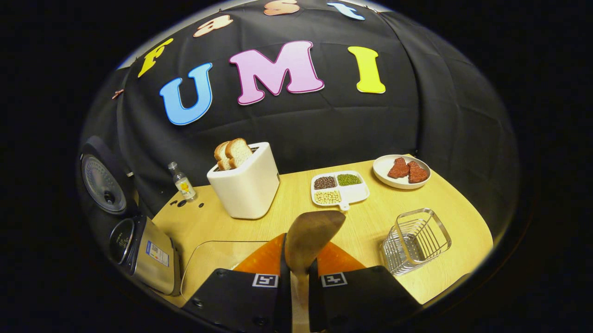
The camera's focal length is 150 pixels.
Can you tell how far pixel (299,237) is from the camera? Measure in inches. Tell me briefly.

Roughly 3.2 inches.

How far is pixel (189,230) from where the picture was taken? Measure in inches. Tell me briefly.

Estimated at 14.6 inches.

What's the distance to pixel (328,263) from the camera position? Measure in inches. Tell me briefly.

Its depth is about 3.4 inches.

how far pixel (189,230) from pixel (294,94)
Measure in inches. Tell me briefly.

It comes to 28.6 inches.

